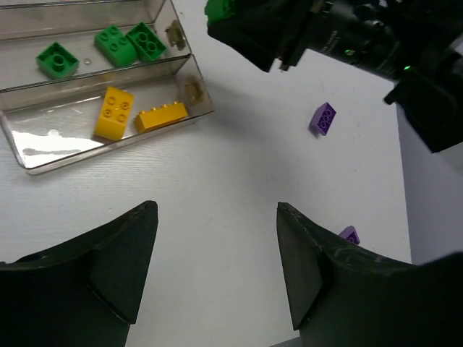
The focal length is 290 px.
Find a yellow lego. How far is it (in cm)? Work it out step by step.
Pixel: (114, 113)
Endpoints: (107, 138), (122, 91)
Size in the image = √((122 − 107)² + (138 − 91)²) = 49 px
True size ≈ 6.0 cm
Distance = focal length × true size / size in the image = 290 × 6.0 / 49 = 35.5 cm
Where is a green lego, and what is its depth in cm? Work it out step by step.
Pixel: (111, 43)
Endpoints: (105, 57), (126, 38)
Size in the image = √((126 − 105)² + (57 − 38)²) = 28 px
True size ≈ 3.7 cm
Distance = focal length × true size / size in the image = 290 × 3.7 / 28 = 38.3 cm
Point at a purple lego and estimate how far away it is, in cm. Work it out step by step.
Pixel: (323, 117)
Endpoints: (314, 113), (331, 122)
Size in the image = √((331 − 314)² + (122 − 113)²) = 19 px
True size ≈ 3.7 cm
Distance = focal length × true size / size in the image = 290 × 3.7 / 19 = 56.5 cm
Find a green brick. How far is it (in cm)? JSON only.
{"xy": [147, 43], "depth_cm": 37.6}
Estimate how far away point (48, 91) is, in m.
0.305
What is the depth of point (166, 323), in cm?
37.9
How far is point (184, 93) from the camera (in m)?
0.405
